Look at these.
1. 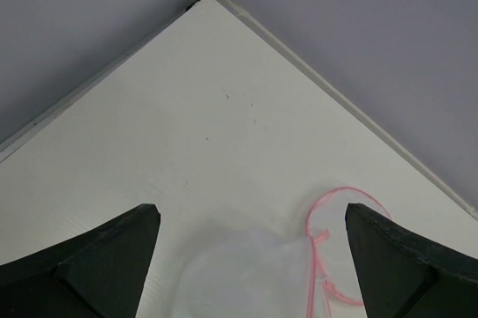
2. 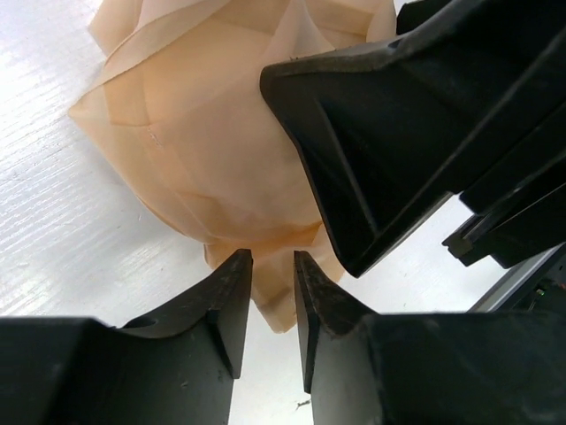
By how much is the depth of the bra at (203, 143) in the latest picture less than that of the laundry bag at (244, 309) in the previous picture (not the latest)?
19.7 centimetres

